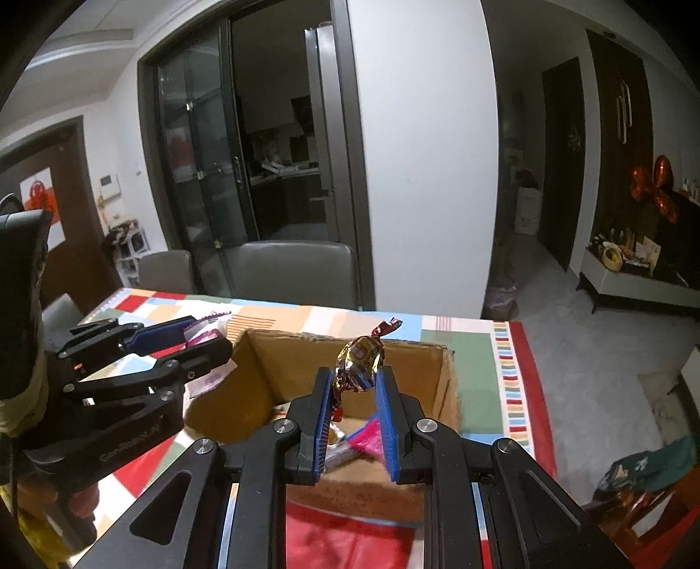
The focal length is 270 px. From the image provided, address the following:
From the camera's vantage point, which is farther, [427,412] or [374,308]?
[374,308]

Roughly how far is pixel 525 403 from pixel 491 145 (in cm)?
103.8

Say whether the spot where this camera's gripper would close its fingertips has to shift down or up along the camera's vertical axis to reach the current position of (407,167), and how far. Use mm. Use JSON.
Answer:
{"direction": "up", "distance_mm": 617}

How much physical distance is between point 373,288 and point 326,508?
1273mm

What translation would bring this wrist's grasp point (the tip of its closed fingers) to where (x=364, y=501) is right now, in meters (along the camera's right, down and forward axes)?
(0.007, 0.122, 0.042)

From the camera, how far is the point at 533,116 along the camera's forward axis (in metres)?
2.07

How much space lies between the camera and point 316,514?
9.46 inches

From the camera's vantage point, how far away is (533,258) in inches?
88.75

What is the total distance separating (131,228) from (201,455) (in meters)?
2.38

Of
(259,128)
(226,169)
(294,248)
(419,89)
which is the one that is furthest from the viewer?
(259,128)

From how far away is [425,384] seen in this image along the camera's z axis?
0.934 feet

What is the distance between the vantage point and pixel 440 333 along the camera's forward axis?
1.609ft

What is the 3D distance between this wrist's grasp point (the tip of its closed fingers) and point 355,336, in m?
0.38

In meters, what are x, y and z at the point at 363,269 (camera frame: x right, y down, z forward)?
(0.047, -0.168, 1.410)

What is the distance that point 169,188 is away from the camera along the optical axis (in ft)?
4.97

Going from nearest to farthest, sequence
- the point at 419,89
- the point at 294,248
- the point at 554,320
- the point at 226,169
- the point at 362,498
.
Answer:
the point at 362,498 < the point at 294,248 < the point at 419,89 < the point at 226,169 < the point at 554,320

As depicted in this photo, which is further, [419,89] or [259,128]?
[259,128]

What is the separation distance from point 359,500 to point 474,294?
51.84 inches

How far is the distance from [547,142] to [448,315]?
255.4 centimetres

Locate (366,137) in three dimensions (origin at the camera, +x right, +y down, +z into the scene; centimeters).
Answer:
(5.5, -71.4, 102.2)

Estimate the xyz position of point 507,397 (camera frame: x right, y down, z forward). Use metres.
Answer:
(0.234, 0.146, 0.346)

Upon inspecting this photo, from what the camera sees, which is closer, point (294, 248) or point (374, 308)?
point (294, 248)

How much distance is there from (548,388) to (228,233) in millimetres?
2132

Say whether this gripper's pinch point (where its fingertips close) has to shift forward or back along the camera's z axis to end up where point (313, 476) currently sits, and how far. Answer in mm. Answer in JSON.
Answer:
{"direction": "back", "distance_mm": 65}

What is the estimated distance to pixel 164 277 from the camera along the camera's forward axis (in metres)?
0.79

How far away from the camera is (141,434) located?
71 millimetres

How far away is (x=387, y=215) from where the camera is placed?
1.21m
